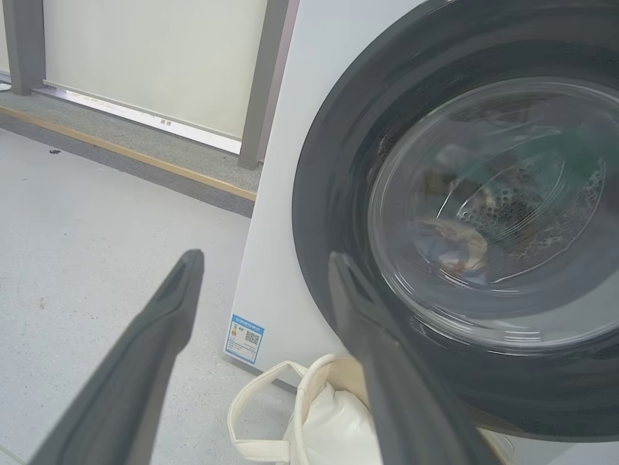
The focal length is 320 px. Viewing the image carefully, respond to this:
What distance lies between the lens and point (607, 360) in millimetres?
438

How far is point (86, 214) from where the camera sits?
39.43 inches

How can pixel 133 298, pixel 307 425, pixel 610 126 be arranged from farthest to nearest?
pixel 133 298 > pixel 307 425 > pixel 610 126

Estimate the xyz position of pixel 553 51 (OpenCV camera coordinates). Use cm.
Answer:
(24.2, -18.0, 32.7)

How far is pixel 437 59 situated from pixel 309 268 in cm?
30.2

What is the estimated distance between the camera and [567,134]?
381 millimetres

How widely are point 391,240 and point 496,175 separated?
0.16m

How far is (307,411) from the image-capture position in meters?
0.52

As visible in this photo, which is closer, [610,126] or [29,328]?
[610,126]

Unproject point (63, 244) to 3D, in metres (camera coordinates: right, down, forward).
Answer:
(-0.725, 0.037, 0.853)

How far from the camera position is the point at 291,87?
38.9cm

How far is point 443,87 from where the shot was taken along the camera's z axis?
0.37m

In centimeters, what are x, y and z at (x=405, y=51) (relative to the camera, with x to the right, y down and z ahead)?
(9.9, -18.7, 33.4)

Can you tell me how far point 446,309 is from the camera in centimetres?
50.5

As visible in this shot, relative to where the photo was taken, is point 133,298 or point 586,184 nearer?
point 586,184

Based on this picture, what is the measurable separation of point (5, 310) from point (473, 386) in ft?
3.04

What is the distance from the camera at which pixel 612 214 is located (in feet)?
1.33

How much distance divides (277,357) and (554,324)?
441 mm

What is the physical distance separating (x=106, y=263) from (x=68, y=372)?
0.34m

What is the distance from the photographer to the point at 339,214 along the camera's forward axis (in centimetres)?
44.1

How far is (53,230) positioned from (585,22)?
4.009 ft

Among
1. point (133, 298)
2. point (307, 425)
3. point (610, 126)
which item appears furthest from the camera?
point (133, 298)
